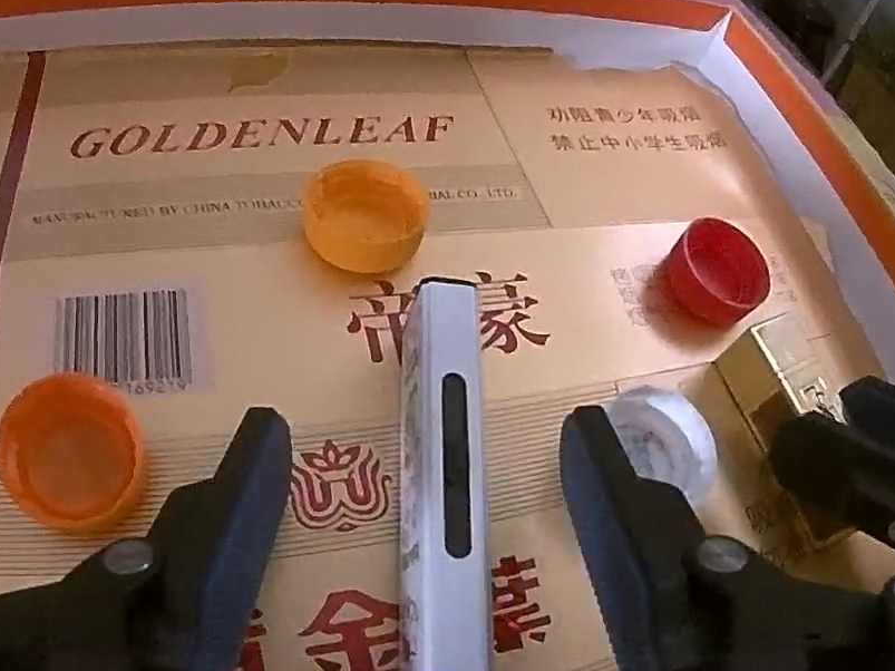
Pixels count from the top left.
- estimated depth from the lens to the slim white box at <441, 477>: 11.4 centimeters.
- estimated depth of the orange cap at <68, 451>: 11.5 centimeters.
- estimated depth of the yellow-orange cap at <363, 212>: 16.9 centimeters.
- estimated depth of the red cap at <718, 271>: 18.5 centimeters.
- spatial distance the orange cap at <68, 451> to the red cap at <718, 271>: 17.1 centimeters.
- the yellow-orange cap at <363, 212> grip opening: 3.1 centimeters.
